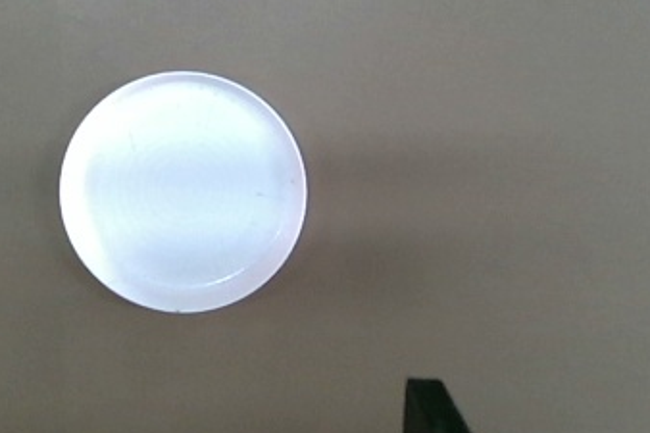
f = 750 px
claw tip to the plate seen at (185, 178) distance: 41.2 centimetres
